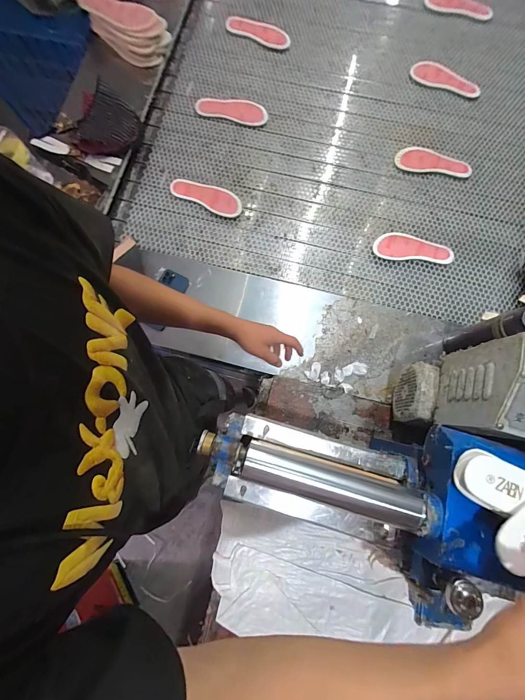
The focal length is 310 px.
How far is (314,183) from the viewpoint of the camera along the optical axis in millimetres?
934

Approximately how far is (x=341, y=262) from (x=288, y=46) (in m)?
0.706

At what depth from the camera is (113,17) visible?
860 millimetres

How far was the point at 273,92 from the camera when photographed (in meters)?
0.958

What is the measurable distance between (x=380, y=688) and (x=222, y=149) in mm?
1136

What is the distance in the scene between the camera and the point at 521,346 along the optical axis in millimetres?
434

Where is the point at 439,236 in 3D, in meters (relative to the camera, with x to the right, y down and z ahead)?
(0.504, -0.324, 0.886)

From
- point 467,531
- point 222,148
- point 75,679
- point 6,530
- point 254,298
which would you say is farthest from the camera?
point 222,148

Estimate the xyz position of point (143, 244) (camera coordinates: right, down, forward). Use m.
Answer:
(-0.341, -0.304, 0.894)

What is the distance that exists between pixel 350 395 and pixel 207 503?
1022 millimetres

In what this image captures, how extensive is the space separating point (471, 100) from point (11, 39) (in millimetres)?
1499

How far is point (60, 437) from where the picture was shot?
220 millimetres

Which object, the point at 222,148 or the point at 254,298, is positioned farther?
the point at 222,148

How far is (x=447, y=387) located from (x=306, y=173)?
72.6cm

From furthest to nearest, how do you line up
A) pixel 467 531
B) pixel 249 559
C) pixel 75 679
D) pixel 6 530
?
1. pixel 249 559
2. pixel 467 531
3. pixel 75 679
4. pixel 6 530

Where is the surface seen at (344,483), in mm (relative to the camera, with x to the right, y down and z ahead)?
(114, 184, 430)

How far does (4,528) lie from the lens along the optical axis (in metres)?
0.182

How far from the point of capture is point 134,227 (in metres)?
0.903

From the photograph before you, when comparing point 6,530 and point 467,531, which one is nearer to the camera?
point 6,530

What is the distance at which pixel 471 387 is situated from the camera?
514 mm

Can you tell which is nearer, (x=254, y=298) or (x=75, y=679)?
(x=75, y=679)

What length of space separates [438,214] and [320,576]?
0.990 m

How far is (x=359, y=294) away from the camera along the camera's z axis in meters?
0.870
